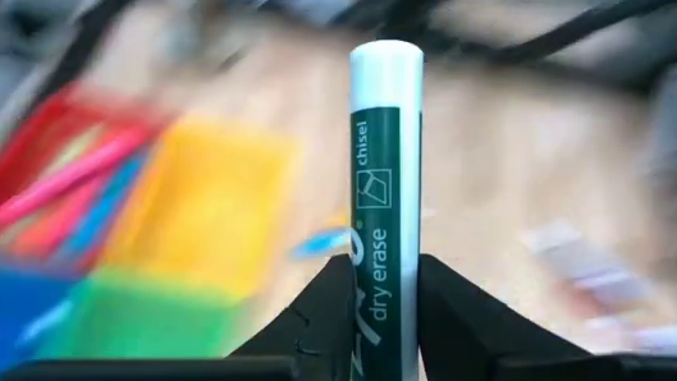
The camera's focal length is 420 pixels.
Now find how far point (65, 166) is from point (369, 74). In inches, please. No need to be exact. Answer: ~15 in
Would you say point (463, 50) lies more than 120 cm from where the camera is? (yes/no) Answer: No
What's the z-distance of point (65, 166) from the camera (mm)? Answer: ~379 mm
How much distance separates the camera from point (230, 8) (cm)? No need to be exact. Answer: ~54 cm
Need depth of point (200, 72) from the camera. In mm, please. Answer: ~496 mm
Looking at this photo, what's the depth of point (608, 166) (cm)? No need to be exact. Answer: ~52 cm
